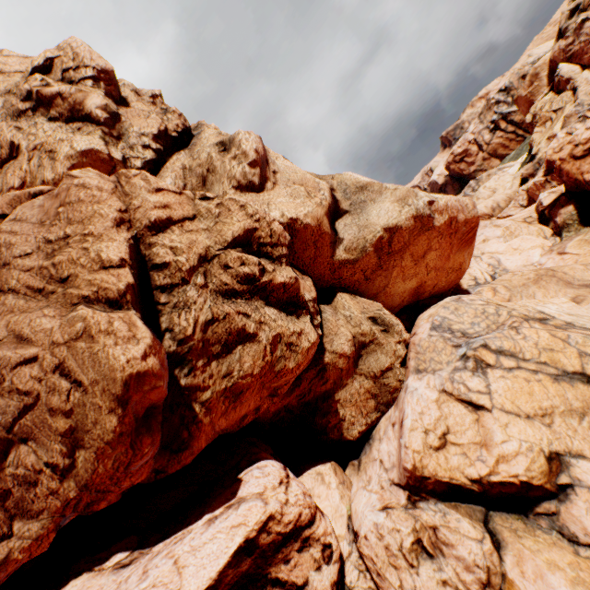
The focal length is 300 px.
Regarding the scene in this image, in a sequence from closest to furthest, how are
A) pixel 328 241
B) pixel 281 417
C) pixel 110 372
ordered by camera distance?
pixel 110 372 → pixel 328 241 → pixel 281 417

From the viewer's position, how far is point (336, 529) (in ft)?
32.8

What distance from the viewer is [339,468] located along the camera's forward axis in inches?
455

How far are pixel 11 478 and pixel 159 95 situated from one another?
1892 centimetres

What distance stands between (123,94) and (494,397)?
2070cm

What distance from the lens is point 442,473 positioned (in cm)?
784

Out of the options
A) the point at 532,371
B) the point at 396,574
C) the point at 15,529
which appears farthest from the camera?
the point at 532,371

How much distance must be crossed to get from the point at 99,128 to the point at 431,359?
1584 centimetres

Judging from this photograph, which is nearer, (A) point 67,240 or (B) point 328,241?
(A) point 67,240

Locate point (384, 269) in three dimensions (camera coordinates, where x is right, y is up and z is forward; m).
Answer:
(3.80, 1.07, 12.47)

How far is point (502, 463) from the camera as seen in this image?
7.30 m

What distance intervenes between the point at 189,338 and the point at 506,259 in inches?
695

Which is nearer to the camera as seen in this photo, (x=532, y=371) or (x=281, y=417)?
(x=532, y=371)

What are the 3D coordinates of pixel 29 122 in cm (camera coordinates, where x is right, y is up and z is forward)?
(-1113, 726, 1238)

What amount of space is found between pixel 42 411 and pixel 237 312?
15.2ft

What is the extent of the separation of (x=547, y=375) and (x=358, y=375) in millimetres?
5754

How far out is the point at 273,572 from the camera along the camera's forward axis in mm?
8156

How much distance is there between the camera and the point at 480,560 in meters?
6.87

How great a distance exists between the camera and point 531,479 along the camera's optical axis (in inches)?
276

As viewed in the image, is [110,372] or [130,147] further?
[130,147]

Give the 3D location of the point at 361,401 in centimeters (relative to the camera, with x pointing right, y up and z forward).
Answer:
(265, -422, 1169)

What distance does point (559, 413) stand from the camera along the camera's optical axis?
7.83 meters

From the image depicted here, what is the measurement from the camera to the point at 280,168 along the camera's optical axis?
12117 mm
